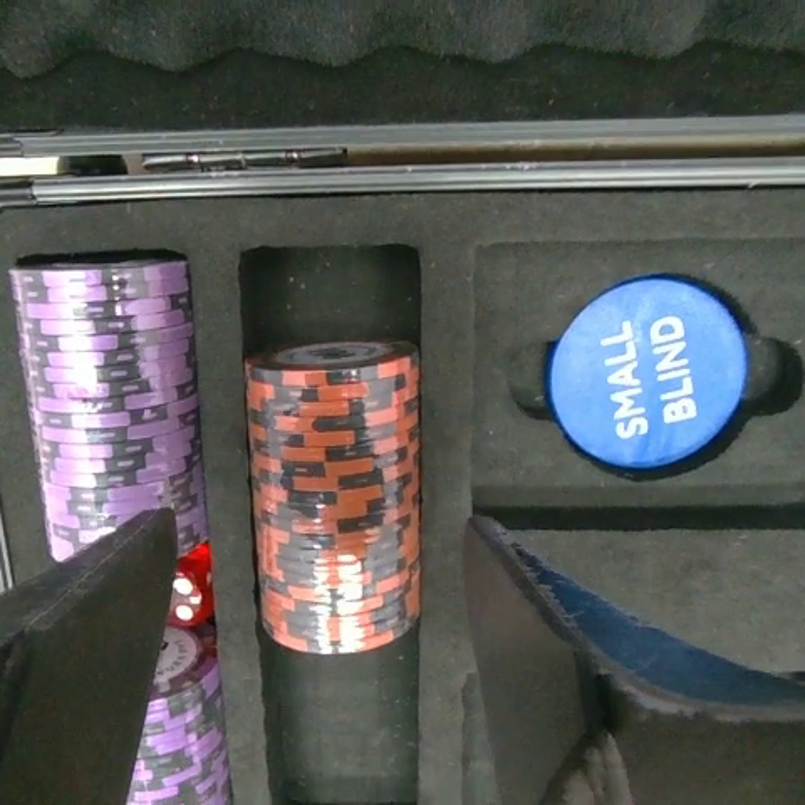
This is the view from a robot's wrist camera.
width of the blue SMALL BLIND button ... 5 cm
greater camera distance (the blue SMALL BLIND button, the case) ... the blue SMALL BLIND button
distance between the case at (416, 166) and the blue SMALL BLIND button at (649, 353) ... 7 cm
